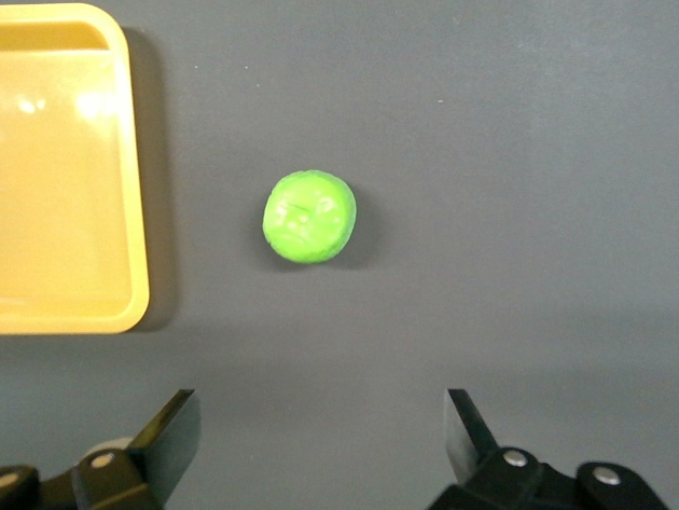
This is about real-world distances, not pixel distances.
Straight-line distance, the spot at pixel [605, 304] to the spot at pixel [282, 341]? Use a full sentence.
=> The direct distance between the spot at pixel [605, 304] and the spot at pixel [282, 341] works out to 0.290 metres.
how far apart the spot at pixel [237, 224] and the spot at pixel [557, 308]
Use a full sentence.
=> The direct distance between the spot at pixel [237, 224] and the spot at pixel [557, 308] works out to 0.294 metres.
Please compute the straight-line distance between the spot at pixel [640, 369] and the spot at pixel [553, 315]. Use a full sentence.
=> A string stretched from the spot at pixel [640, 369] to the spot at pixel [553, 315] would measure 0.096 metres.
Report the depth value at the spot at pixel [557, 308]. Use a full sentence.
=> By my estimate, the spot at pixel [557, 308] is 0.368 metres from the camera.
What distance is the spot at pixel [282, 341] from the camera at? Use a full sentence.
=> The camera is separated from the spot at pixel [282, 341] by 0.381 metres.
